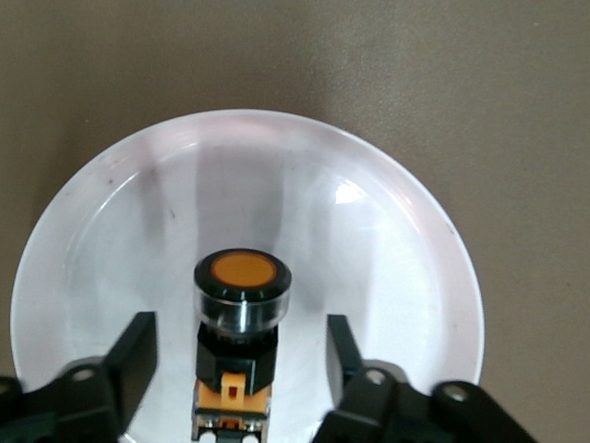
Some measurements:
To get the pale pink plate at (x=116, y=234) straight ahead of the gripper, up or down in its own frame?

up

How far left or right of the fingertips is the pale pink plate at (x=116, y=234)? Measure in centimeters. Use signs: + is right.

-5.3

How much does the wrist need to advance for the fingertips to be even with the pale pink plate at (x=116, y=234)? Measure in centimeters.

1.4

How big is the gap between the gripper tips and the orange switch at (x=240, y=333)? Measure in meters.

0.025

